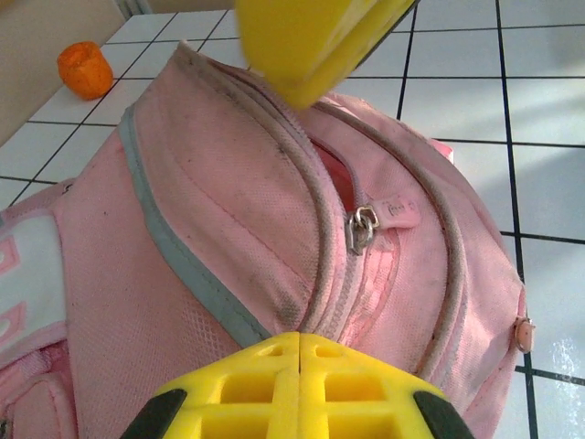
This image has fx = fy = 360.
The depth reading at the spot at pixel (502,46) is 0.411m.
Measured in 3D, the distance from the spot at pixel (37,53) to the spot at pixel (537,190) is 0.676m.
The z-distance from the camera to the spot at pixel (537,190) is 0.290m.
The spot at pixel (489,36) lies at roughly 0.424m from the camera.
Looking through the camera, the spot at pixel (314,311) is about 0.105m away.
